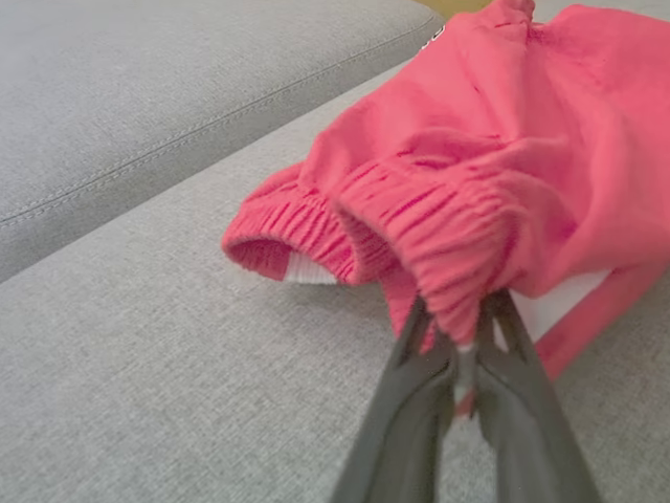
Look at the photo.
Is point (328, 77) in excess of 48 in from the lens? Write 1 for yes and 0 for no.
0
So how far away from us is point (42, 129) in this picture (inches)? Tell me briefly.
Point (42, 129) appears at a camera distance of 19.6 in.
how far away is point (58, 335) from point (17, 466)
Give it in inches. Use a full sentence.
A string stretched from point (17, 466) to point (58, 335) would measure 2.3 in.
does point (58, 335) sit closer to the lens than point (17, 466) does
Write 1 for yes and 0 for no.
0
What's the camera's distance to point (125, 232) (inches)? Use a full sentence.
Seen from the camera, point (125, 232) lies at a depth of 11.3 in.
